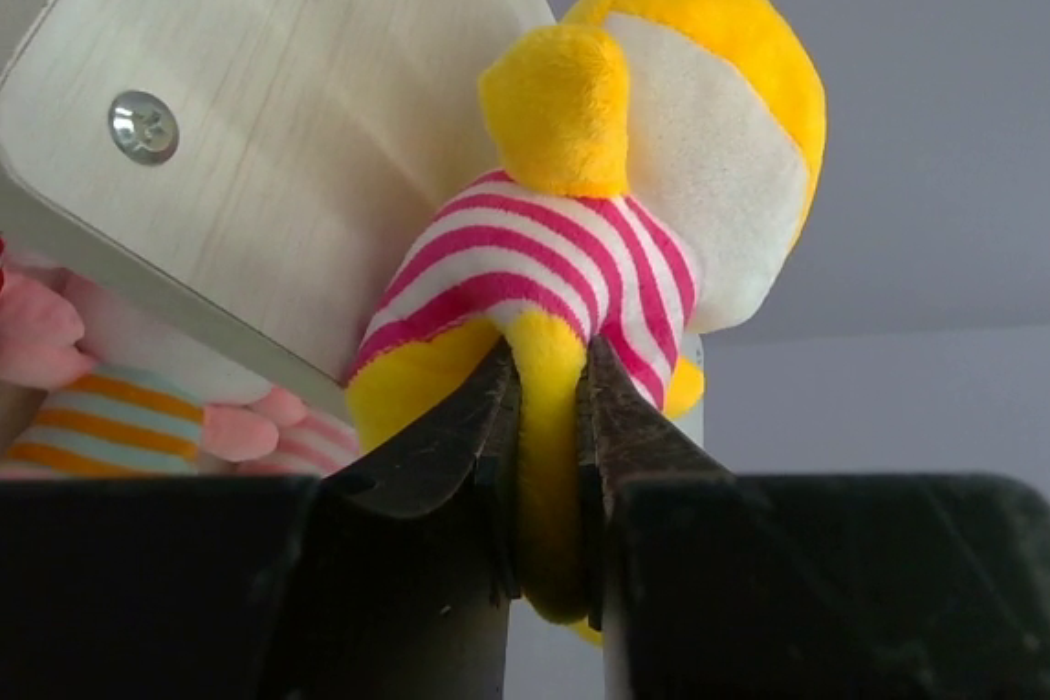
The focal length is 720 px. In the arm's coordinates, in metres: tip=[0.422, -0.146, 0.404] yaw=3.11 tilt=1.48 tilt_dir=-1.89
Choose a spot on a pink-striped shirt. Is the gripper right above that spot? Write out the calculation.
Pink-striped shirt: at (508, 250)
Spot straight below the gripper: (556, 348)
Gap right in the picture ≈ -0.026 m
Gap up in the picture ≈ 0.011 m
Picture right, in the arm's axes = (cos(yaw), sin(yaw)) = (cos(3.11), sin(3.11)) = (-1.000, 0.032)
Picture up, in the arm's axes = (-sin(yaw), cos(yaw)) = (-0.032, -1.000)
Move = gap right * picture right + gap up * picture up = -0.026 * (-1.000, 0.032) + 0.011 * (-0.032, -1.000) = (0.026, -0.012) m
New position = tip + move = (0.422, -0.146) + (0.026, -0.012) = (0.448, -0.158) m
Length of the move = sqrt(0.026^2 + (-0.012)^2) = 0.029 m
Lined up (within 0.02 m)? 0.029 >= 0.02, so no
